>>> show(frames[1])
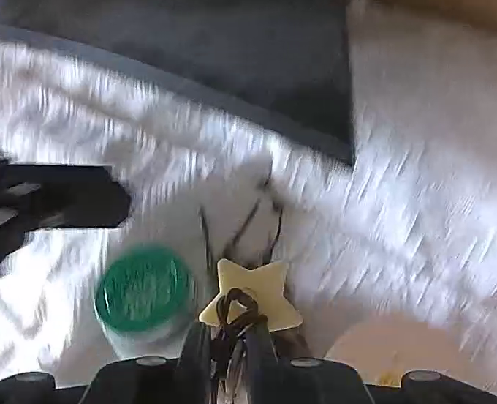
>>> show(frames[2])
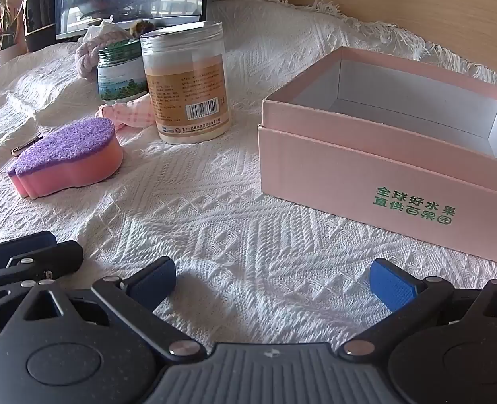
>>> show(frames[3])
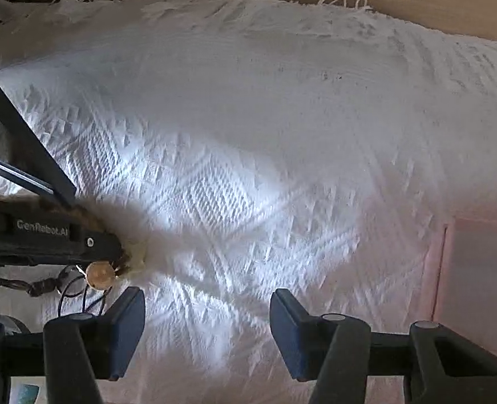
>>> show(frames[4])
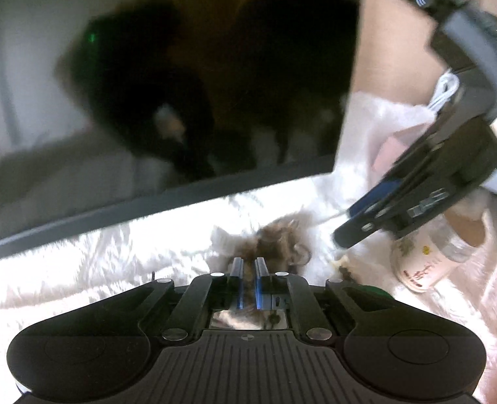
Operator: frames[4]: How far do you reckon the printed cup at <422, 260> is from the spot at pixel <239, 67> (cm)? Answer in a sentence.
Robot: Measured point to point, the printed cup at <422, 260> and the spot at pixel <239, 67> are 29.9 cm apart.
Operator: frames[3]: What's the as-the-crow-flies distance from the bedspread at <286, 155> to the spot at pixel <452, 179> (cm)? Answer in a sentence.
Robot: A string stretched from the bedspread at <286, 155> to the spot at pixel <452, 179> would measure 8.6 cm.
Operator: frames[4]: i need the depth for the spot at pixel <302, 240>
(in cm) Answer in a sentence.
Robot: The distance from the camera to the spot at pixel <302, 240> is 29.4 cm.
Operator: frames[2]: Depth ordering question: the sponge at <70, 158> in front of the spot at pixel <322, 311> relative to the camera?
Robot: Nope.
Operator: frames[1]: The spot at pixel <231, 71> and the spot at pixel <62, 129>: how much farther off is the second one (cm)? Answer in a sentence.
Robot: The extra depth of the spot at pixel <62, 129> over the spot at pixel <231, 71> is 13.8 cm.
